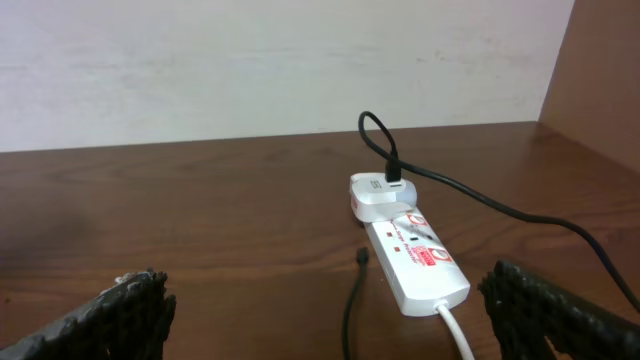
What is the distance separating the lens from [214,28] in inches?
20.39

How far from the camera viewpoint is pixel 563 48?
59.7cm

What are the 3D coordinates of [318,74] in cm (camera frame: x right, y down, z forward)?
(0.2, -18.5, 57.5)

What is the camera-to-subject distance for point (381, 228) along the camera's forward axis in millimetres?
330

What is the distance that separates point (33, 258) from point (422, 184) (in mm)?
455

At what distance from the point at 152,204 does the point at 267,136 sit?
24.0 cm

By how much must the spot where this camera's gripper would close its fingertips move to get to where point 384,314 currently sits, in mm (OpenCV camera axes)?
(57, 80, 178)

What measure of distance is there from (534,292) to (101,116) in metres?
0.665

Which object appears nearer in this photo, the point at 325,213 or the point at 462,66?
the point at 325,213

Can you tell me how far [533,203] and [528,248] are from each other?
97mm

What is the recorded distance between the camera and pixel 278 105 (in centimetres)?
59.4

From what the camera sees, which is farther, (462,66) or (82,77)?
(462,66)

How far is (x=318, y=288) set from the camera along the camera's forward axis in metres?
0.297

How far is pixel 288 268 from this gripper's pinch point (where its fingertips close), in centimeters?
23.0

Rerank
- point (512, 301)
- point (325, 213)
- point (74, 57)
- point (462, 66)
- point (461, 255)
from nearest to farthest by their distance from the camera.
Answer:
1. point (512, 301)
2. point (461, 255)
3. point (325, 213)
4. point (74, 57)
5. point (462, 66)

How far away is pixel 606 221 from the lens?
0.377m

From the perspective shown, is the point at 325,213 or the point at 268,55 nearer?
the point at 325,213

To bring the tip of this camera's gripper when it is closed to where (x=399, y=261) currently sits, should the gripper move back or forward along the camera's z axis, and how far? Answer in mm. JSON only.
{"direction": "forward", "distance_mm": 193}

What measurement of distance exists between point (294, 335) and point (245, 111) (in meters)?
0.431

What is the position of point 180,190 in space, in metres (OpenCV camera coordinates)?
(-0.183, 0.016, 0.433)

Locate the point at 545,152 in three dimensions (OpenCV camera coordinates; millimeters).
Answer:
(378, -43, 532)

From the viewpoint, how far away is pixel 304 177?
0.462 metres

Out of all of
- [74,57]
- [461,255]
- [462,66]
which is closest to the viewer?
[461,255]

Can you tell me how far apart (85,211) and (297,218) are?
0.856 feet

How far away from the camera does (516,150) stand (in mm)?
539

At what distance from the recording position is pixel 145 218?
38.3 centimetres

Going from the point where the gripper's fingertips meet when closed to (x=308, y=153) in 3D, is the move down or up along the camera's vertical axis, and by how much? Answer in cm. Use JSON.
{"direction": "up", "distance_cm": 7.5}
